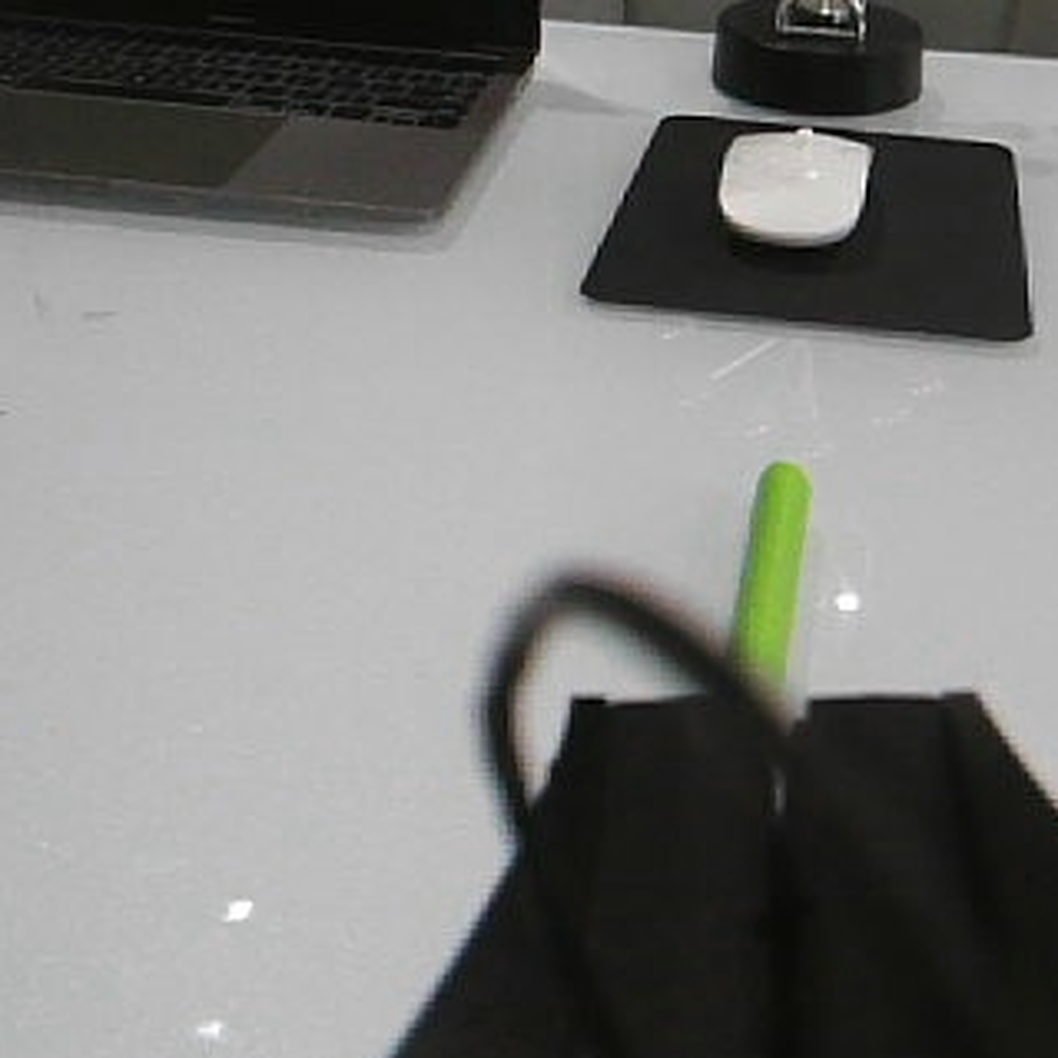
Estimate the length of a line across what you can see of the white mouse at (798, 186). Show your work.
Actual size ≈ 5.8 cm
Opposite edges: (720, 175), (865, 196)
Size in pixels = √((865 − 720)² + (196 − 175)²) = 147 px
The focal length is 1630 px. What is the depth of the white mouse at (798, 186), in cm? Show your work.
Depth = focal length × actual size ÷ size in pixels = 1630 × 5.8 ÷ 147 = 64.3 cm
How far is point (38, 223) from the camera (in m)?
0.610
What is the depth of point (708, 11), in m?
1.038
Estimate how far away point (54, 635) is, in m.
0.400
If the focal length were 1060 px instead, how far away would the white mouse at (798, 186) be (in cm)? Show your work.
Depth = focal length × actual size ÷ size in pixels = 1060 × 5.8 ÷ 147 = 41.8 cm
